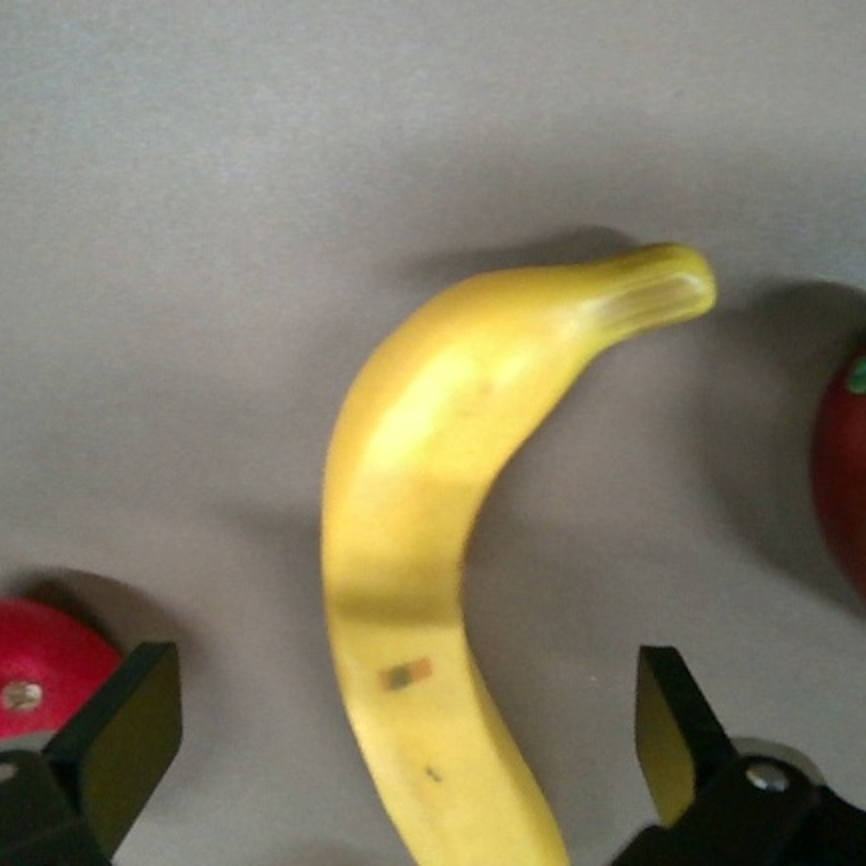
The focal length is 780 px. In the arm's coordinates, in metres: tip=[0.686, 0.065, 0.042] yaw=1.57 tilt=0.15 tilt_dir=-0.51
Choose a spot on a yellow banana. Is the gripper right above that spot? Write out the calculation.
Yellow banana: pixel (421, 547)
Where the gripper would land: (412, 665)
Offset right in the picture ≈ 0.003 m
Offset up in the picture ≈ 0.028 m
Picture right, in the arm's axes = (cos(yaw), sin(yaw)) = (cos(1.57), sin(1.57)) = (0.001, 1.000)
Picture up, in the arm's axes = (-sin(yaw), cos(yaw)) = (-1.000, 0.001)
Move = offset right × picture right + offset up × picture up = 0.003 × (0.001, 1.000) + 0.028 × (-1.000, 0.001) = (-0.028, 0.003) m
Target = tip + move = (0.686, 0.065) + (-0.028, 0.003) = (0.658, 0.068) m
Distance to move = √((-0.028)² + 0.003²) = 0.028 m
Lined up (within 0.02 m)? 0.028 ≥ 0.02, so no
